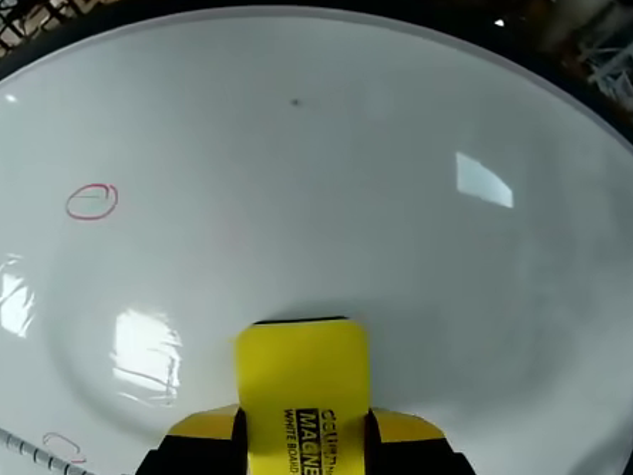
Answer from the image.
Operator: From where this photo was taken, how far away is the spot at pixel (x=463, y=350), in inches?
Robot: 5 in
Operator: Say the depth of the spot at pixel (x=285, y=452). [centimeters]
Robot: 8 cm
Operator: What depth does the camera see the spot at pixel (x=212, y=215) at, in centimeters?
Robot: 13 cm
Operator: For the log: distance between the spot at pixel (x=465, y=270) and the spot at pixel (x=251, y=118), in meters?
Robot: 0.13 m
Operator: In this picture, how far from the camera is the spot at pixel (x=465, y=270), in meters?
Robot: 0.13 m
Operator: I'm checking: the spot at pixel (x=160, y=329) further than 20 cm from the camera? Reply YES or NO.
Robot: NO
